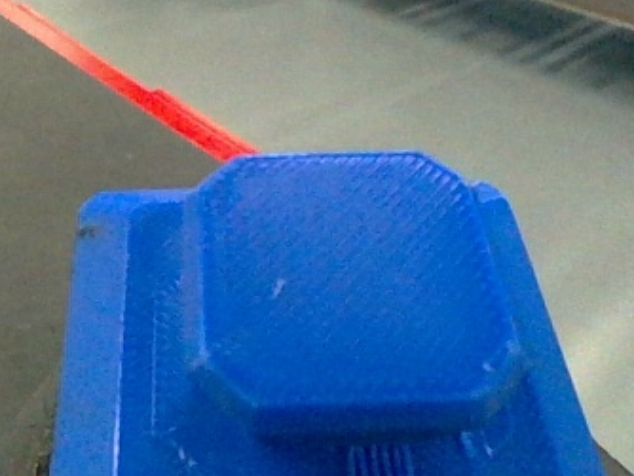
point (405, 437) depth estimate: 6.4 centimetres
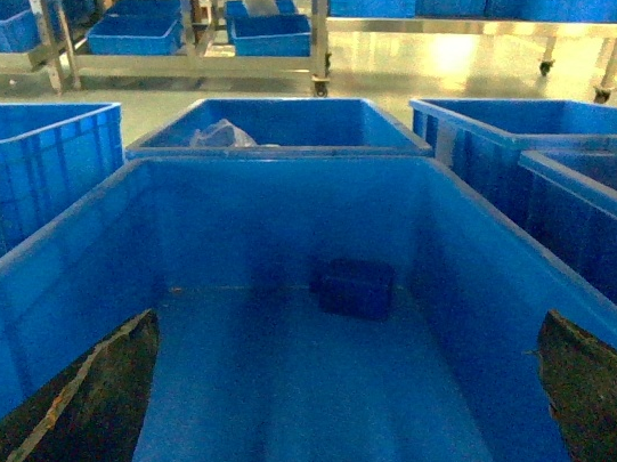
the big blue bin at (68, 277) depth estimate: 31.3 centimetres
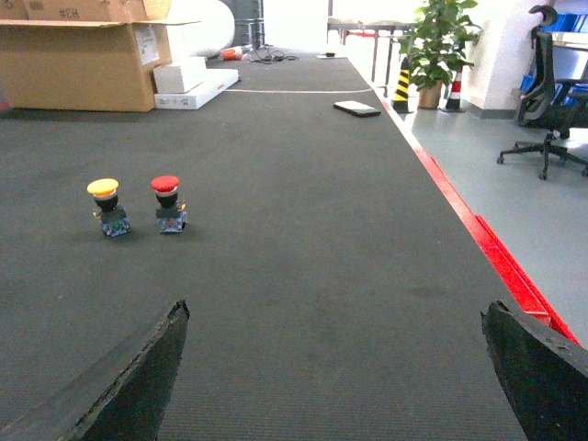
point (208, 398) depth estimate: 31.5 centimetres
